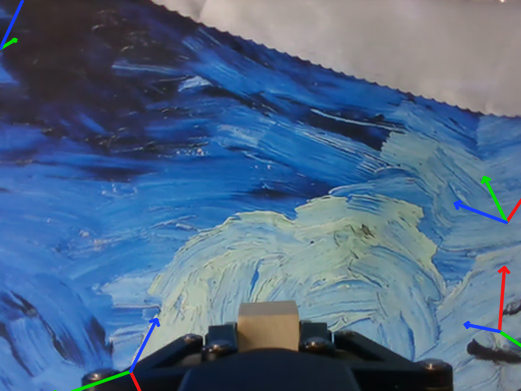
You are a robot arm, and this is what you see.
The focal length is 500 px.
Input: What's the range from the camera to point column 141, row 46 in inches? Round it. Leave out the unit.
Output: 13
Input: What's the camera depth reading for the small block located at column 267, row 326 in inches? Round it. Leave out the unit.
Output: 6
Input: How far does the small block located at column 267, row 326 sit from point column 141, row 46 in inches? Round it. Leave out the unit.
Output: 10
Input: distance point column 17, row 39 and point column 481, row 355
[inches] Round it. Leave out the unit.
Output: 15
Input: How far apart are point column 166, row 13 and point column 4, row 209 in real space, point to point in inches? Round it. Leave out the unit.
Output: 7
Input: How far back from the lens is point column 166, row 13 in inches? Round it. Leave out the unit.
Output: 13
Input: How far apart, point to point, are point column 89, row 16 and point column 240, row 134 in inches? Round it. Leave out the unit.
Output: 5
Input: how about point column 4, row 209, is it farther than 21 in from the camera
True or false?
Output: false
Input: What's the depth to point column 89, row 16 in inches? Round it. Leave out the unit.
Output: 13
